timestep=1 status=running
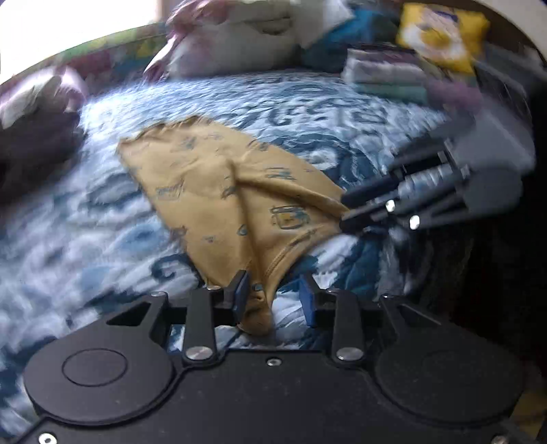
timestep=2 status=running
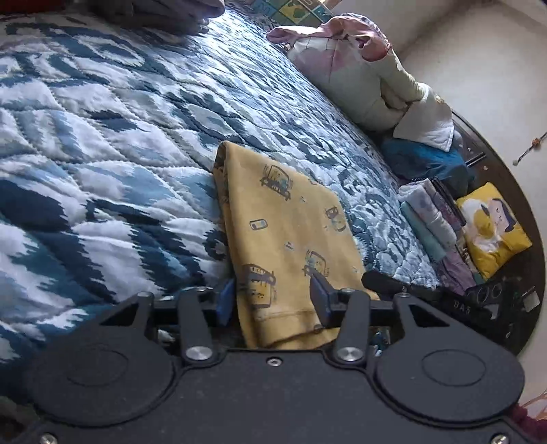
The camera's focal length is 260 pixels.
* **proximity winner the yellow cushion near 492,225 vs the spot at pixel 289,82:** The spot at pixel 289,82.
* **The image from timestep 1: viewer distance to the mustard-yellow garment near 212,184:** 22.6 cm.
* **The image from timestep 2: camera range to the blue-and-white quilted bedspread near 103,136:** 13.2 cm.
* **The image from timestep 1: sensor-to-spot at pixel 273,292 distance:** 15.3 cm.
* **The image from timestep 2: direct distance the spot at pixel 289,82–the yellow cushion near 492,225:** 95.0 cm.
